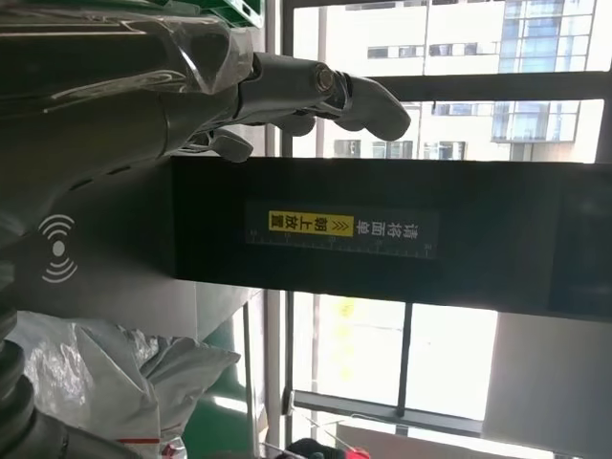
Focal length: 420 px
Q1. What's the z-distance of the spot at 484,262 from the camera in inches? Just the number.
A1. 16.1

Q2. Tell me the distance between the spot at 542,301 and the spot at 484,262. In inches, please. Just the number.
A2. 2.6

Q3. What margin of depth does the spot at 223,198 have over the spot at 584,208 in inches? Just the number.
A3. 3.6

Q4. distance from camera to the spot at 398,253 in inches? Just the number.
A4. 16.9

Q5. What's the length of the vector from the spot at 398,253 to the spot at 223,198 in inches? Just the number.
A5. 8.0

